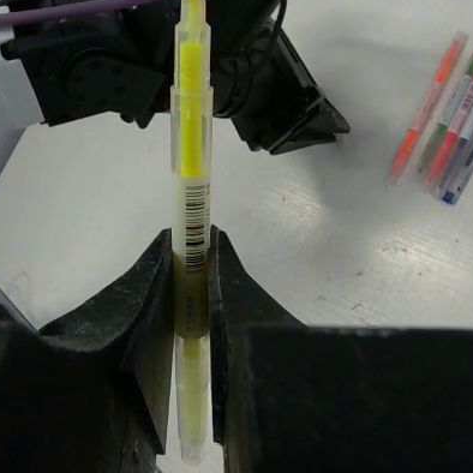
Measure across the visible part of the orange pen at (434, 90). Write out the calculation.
Actual size ≈ 15.1 cm
Edges: (390, 181), (463, 32)
Size in the image = √((463 - 390)² + (181 - 32)²) = 166 px
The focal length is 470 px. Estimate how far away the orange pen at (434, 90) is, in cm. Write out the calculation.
Distance from the camera = focal length × actual size / size in the image = 470 × 15.1 / 166 = 42.8 cm
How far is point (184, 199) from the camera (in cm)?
11.9
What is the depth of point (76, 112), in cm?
28.4
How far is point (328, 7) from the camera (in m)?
0.517
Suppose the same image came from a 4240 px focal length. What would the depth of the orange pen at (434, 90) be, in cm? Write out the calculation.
Distance from the camera = focal length × actual size / size in the image = 4240 × 15.1 / 166 = 385.7 cm
